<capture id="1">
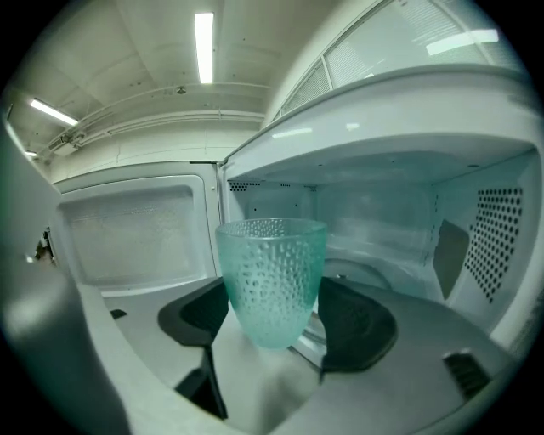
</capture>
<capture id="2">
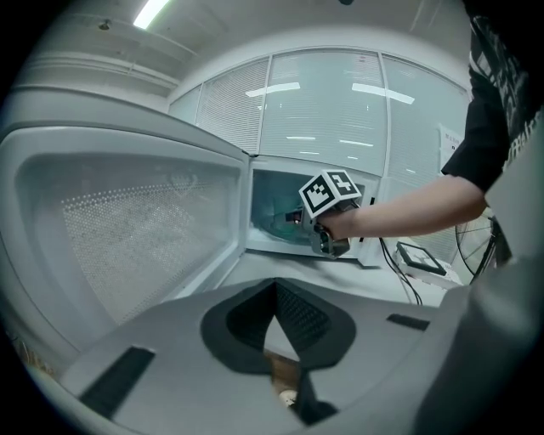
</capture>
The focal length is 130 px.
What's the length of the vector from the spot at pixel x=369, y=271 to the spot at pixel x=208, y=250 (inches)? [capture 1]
It comes to 11.7 inches.

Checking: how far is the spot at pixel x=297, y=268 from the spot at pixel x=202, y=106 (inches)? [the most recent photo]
Roughly 82.5 inches.

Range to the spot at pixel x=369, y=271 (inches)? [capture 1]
Depth: 8.0 inches.

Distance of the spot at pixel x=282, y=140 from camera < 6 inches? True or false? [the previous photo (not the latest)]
True.

